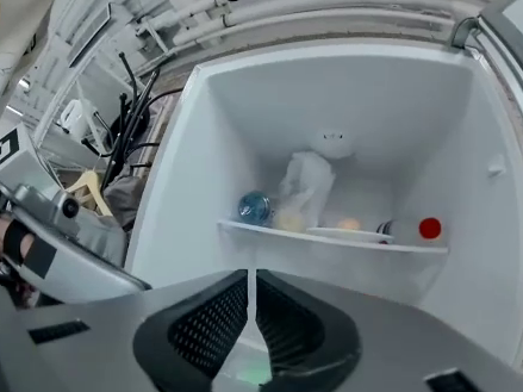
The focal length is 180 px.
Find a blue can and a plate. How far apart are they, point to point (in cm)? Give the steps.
Blue can: at (255, 206), depth ~ 35.3 cm
Plate: at (327, 234), depth ~ 27.9 cm
Offset in the image plane ~ 12.3 cm
Depth offset = 35.3 - 27.9 = 7.4 cm
Distance = sqrt(offset in the image plane**2 + depth offset**2) = sqrt(12.3**2 + 7.4**2) = 14.4 cm
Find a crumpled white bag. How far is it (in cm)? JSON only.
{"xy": [305, 185], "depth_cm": 39.4}
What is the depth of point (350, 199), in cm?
50.8
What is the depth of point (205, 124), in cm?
29.3
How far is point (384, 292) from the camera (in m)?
0.36
